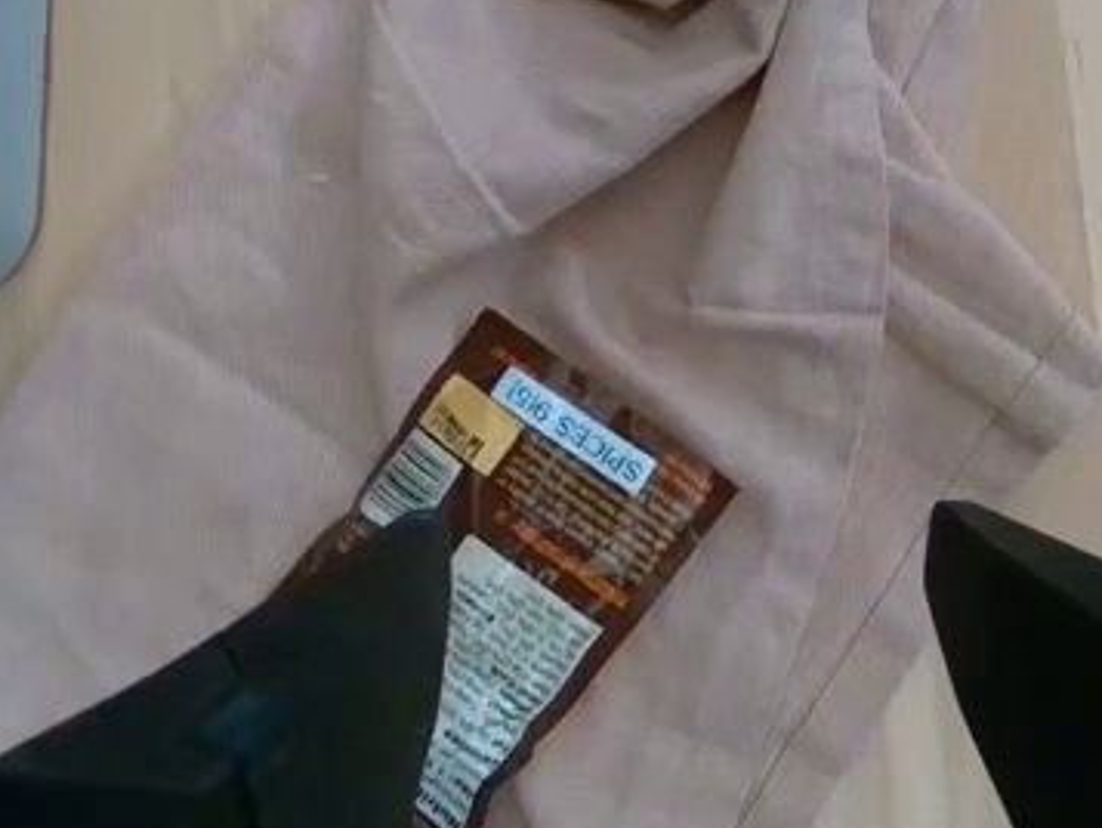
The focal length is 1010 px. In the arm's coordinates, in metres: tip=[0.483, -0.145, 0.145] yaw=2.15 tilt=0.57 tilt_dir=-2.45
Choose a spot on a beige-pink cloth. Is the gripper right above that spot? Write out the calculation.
Beige-pink cloth: at (584, 115)
Going straight down, the gripper lands at: (672, 581)
Gap right in the image: about -0.020 m
Gap up in the image: about 0.111 m
Image right, in the arm's axes = (cos(yaw), sin(yaw)) = (cos(2.15), sin(2.15)) = (-0.547, 0.837)
Image up, in the arm's axes = (-sin(yaw), cos(yaw)) = (-0.837, -0.547)
Move = gap right * image right + gap up * image up = -0.020 * (-0.547, 0.837) + 0.111 * (-0.837, -0.547) = (-0.082, -0.077) m
Goal = tip + move = (0.483, -0.145) + (-0.082, -0.077) = (0.401, -0.222) m
Length of the move = sqrt((-0.082)^2 + (-0.077)^2) = 0.112 m
Lined up (within 0.02 m)? 0.112 >= 0.02, so no
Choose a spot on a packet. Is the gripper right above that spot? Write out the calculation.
Packet: at (578, 498)
Going straight down, the gripper lands at: (672, 581)
Gap right in the image: about -0.022 m
Gap up in the image: about 0.019 m
Image right, in the arm's axes = (cos(yaw), sin(yaw)) = (cos(2.15), sin(2.15)) = (-0.547, 0.837)
Image up, in the arm's axes = (-sin(yaw), cos(yaw)) = (-0.837, -0.547)
Move = gap right * image right + gap up * image up = -0.022 * (-0.547, 0.837) + 0.019 * (-0.837, -0.547) = (-0.004, -0.029) m
Goal = tip + move = (0.483, -0.145) + (-0.004, -0.029) = (0.479, -0.174) m
Length of the move = sqrt((-0.004)^2 + (-0.029)^2) = 0.029 m
Lined up (within 0.02 m)? 0.029 >= 0.02, so no
